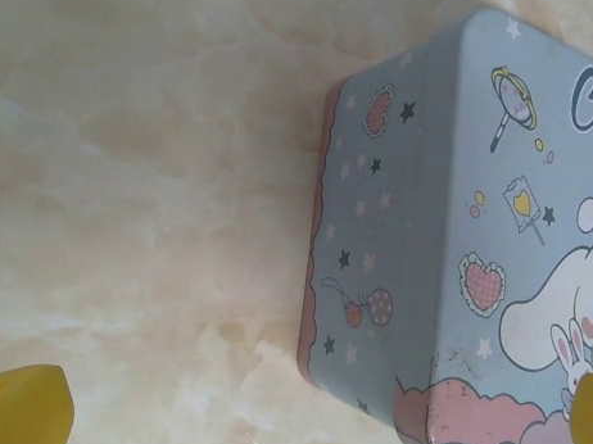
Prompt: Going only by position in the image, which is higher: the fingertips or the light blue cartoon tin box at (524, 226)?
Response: the light blue cartoon tin box at (524, 226)

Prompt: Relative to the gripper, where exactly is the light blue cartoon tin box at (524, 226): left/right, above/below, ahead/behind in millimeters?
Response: right: 59, then up: 3, then forward: 62

